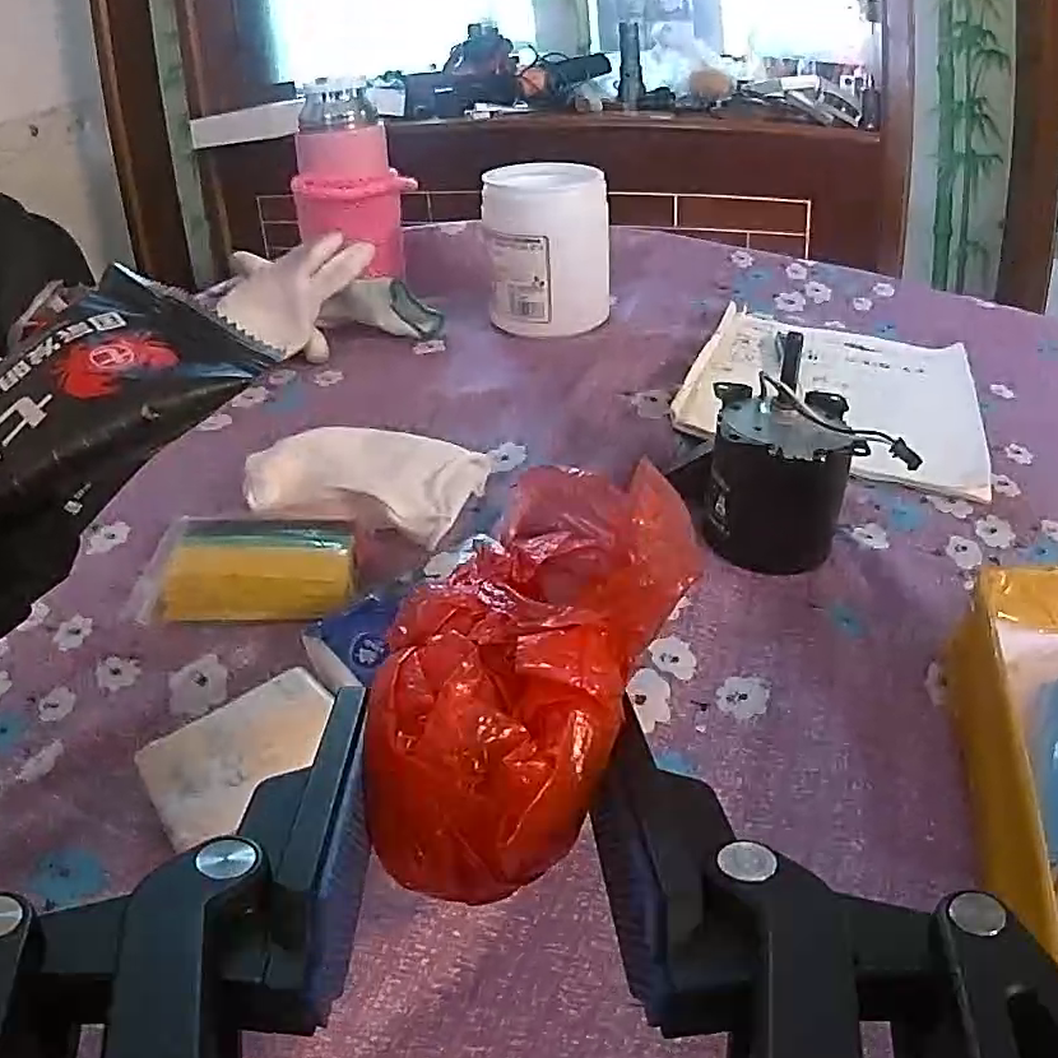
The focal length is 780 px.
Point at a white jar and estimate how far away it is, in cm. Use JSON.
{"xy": [539, 210], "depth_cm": 47.5}
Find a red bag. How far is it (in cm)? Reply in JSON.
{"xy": [497, 687], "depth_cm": 10.1}
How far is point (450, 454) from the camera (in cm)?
36.2
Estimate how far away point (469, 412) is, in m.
0.434
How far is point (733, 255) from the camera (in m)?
0.596
